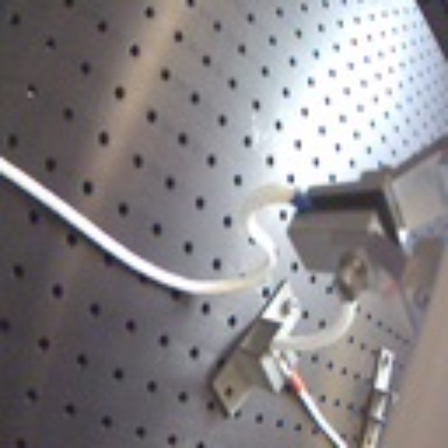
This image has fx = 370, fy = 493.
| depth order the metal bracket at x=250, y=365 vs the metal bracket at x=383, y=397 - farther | metal bracket at x=383, y=397 |
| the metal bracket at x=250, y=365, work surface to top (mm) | 29 |
